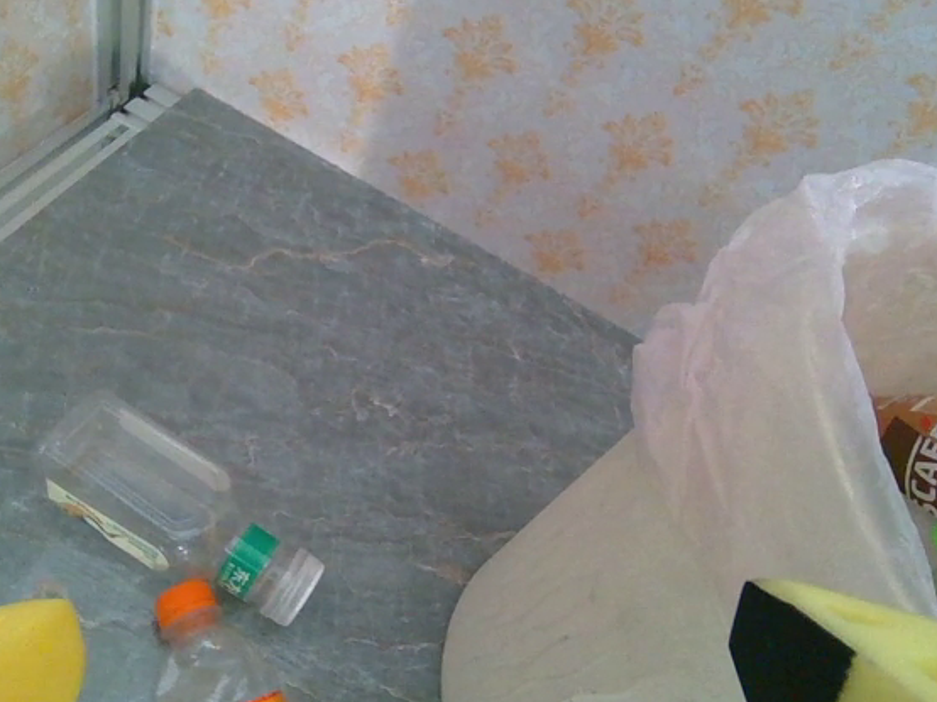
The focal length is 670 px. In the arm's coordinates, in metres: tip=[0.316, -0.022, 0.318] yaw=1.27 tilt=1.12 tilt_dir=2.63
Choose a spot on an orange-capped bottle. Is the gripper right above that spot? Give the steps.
Orange-capped bottle: at (219, 691)
Going straight down, the gripper lands: below the image
Gap right in the image ≈ 0.010 m
Gap up in the image ≈ 0.032 m
Image right, in the arm's axes = (cos(yaw), sin(yaw)) = (cos(1.27), sin(1.27)) = (0.296, 0.955)
Image up, in the arm's axes = (-sin(yaw), cos(yaw)) = (-0.955, 0.296)
Move = gap right × image right + gap up × image up = 0.010 × (0.296, 0.955) + 0.032 × (-0.955, 0.296) = (-0.028, 0.019) m
Goal = tip + move = (0.316, -0.022) + (-0.028, 0.019) = (0.288, -0.003) m
Distance to move = √((-0.028)² + 0.019²) = 0.034 m
Lined up (within 0.02 m)? 0.034 ≥ 0.02, so no
